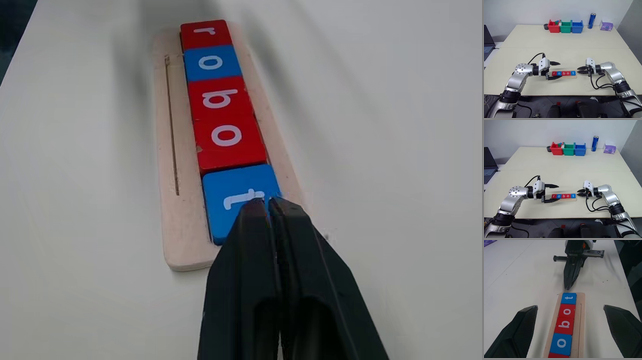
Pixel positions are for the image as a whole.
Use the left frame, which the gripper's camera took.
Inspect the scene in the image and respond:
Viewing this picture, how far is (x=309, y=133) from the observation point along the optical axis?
0.590 feet

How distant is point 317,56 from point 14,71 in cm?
22.7

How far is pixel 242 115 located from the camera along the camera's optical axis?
0.157m

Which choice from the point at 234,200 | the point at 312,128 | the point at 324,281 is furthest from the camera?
the point at 312,128

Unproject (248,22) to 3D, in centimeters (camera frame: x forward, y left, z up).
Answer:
(24.3, -0.9, 13.1)

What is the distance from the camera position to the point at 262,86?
0.194 m

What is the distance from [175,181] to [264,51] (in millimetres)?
134

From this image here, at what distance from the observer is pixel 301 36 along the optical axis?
9.10 inches

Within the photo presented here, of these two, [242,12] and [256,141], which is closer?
[256,141]

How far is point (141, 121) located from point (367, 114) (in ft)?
0.472

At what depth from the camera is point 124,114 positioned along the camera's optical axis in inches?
7.59

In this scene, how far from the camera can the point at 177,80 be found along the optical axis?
0.186 metres

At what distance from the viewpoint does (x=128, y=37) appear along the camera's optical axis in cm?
24.0

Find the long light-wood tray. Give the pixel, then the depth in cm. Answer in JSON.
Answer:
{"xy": [175, 241], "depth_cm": 12.9}

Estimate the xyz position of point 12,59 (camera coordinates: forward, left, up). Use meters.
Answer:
(0.228, 0.175, 0.094)

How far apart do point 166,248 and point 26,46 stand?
0.226 metres

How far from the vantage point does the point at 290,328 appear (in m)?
0.062

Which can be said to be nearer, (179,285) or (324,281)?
(324,281)
